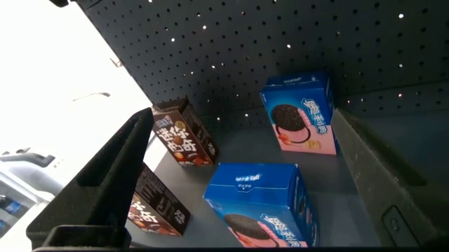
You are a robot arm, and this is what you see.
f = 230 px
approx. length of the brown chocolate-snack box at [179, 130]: 15.4 centimetres.
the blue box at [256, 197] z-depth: 22.4 centimetres.
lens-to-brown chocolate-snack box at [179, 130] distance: 44.7 centimetres.
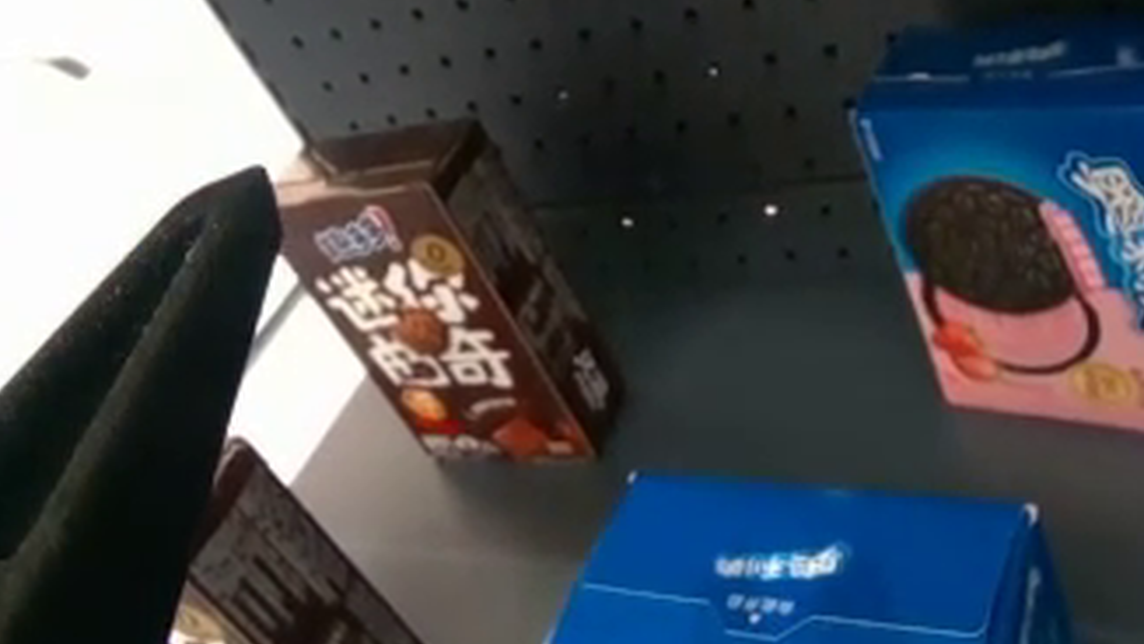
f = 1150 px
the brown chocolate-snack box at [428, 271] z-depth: 43.9 centimetres.
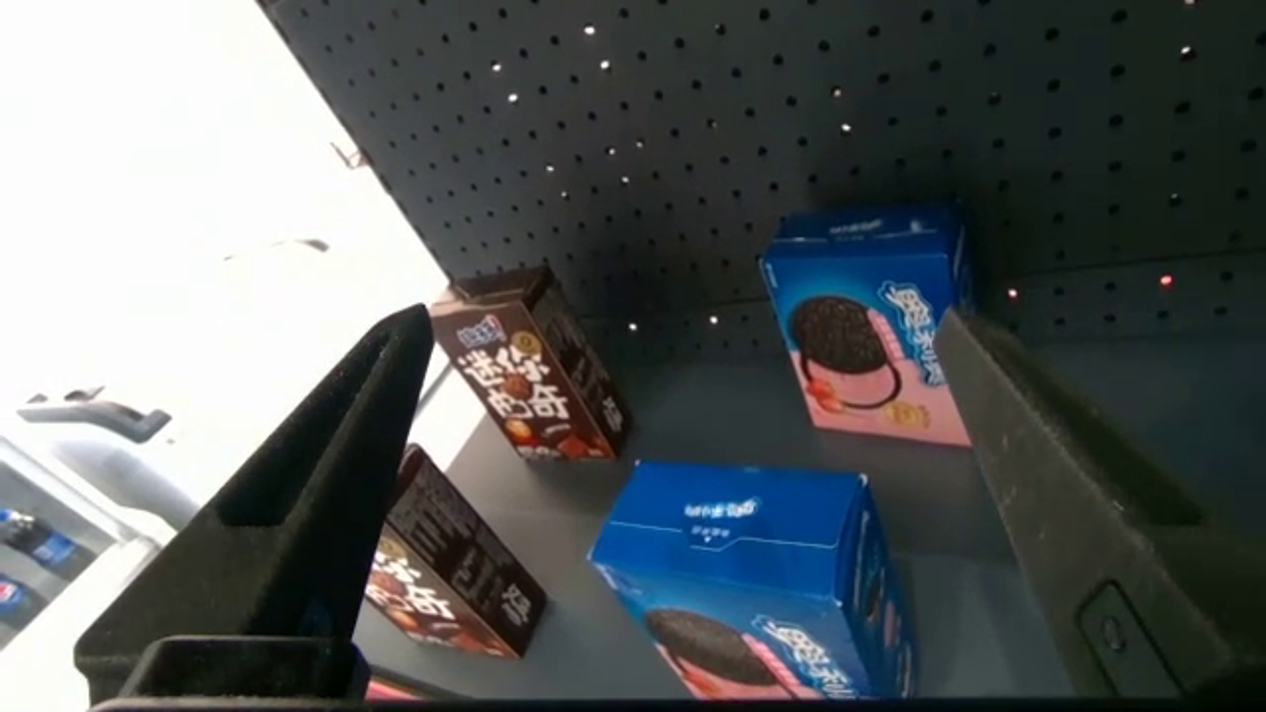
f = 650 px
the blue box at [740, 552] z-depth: 22.2 centimetres.
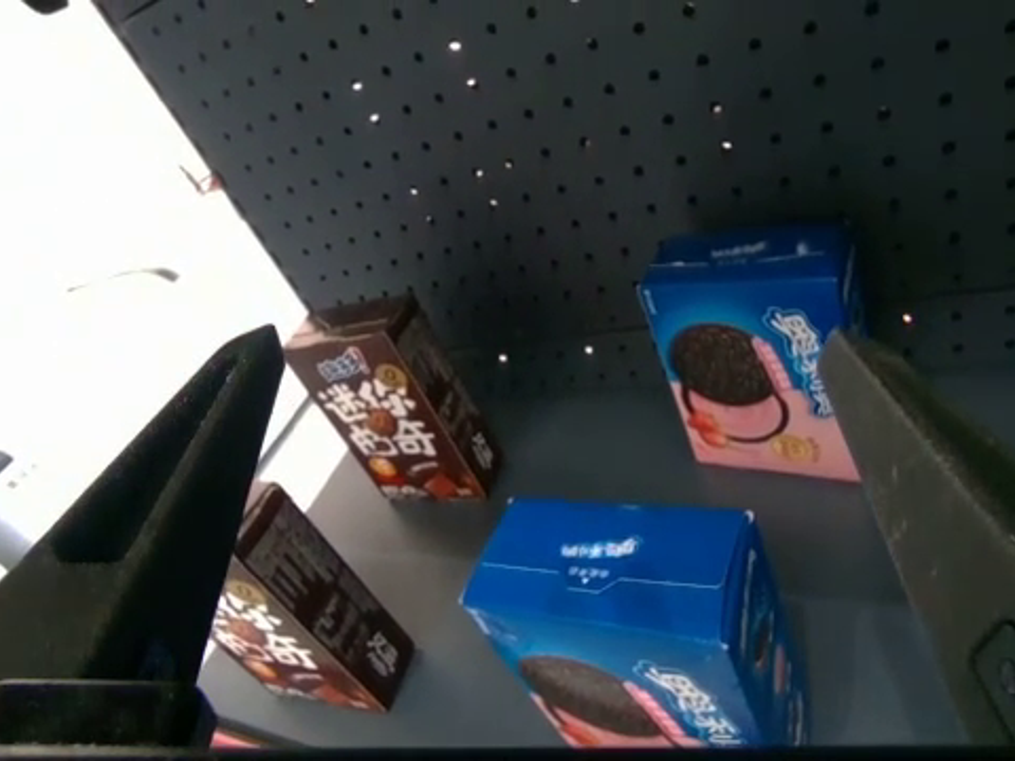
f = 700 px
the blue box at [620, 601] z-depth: 22.3 centimetres.
